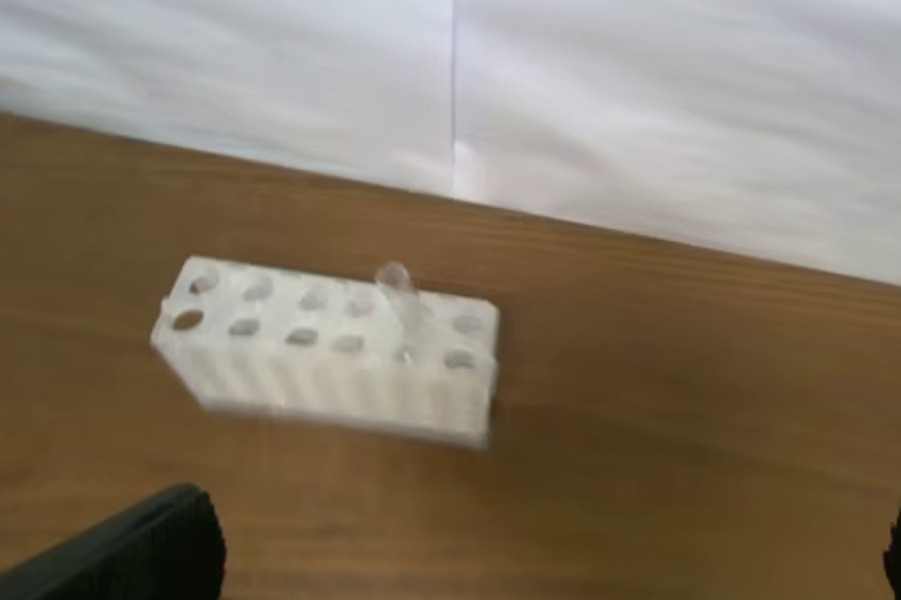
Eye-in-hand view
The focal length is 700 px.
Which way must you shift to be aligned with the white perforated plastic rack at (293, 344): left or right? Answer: left
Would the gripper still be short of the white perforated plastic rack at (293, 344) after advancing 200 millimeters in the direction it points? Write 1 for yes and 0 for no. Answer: 1
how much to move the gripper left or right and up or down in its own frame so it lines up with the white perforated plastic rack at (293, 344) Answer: left 146 millimeters, down 119 millimeters
